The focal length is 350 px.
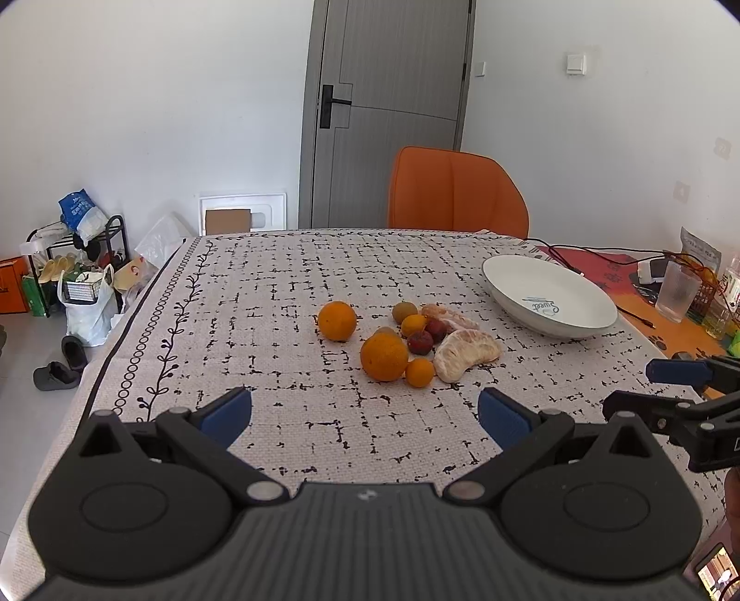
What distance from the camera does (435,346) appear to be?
13.54 inches

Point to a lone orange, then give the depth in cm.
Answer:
(337, 321), 32.4 cm

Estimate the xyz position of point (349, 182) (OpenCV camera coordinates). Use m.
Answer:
(-0.088, -0.663, 1.740)

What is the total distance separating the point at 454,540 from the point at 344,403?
226 millimetres

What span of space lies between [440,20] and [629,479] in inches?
82.34

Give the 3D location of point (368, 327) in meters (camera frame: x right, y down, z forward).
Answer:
(0.002, 0.020, 0.363)

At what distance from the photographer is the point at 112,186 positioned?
4.547ft

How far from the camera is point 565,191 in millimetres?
1085

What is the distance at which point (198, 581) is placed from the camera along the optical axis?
3.3 cm

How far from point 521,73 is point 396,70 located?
0.648m

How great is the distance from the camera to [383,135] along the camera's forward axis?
164.8 cm

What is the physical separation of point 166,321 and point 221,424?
10.97 inches

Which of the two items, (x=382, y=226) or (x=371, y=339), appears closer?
(x=371, y=339)

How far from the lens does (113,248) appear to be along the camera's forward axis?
1480 mm

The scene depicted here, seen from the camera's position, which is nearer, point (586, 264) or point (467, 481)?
point (467, 481)

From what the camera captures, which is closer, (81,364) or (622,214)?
(622,214)

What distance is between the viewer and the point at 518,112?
1.249 metres

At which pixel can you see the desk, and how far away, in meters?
(259, 287), 0.412 meters

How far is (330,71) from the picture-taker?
140.9 centimetres

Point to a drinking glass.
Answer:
(677,296)

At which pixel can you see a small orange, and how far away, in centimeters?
(420, 372), 28.4 centimeters
